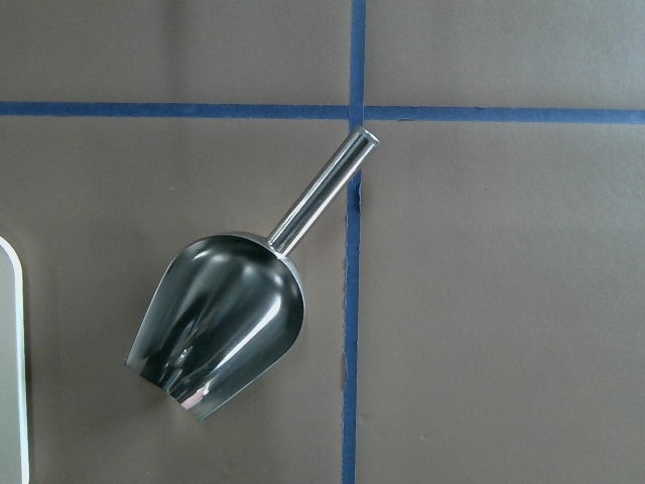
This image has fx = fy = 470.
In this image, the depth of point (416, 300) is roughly 34.6 cm.
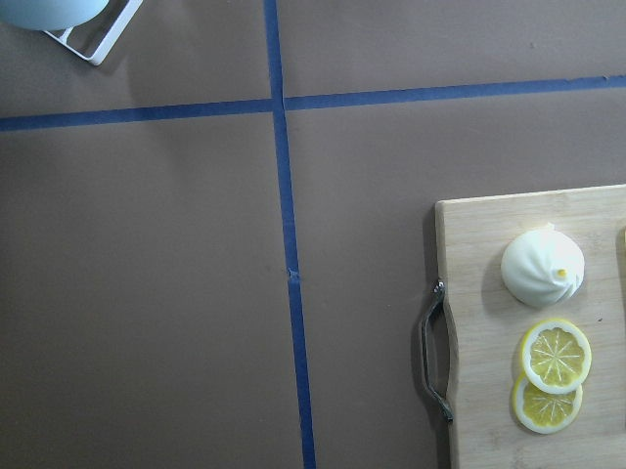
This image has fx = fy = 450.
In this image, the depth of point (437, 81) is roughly 36.1 cm.
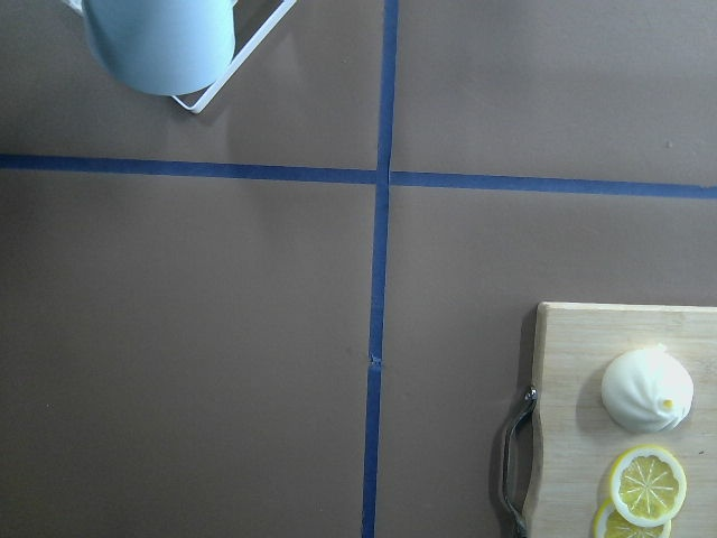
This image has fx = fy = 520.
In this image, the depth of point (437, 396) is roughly 38.9 cm.
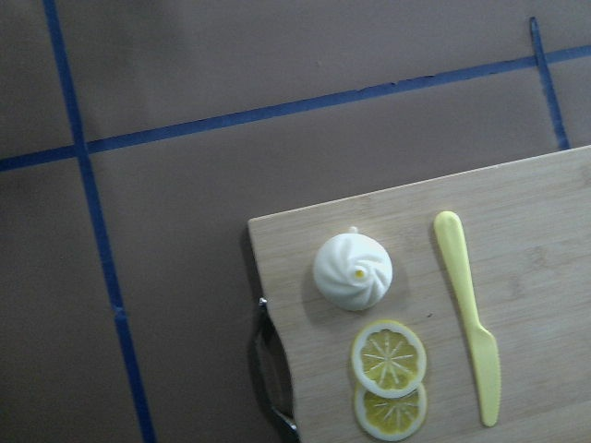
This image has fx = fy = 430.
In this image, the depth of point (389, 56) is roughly 37.0 cm.
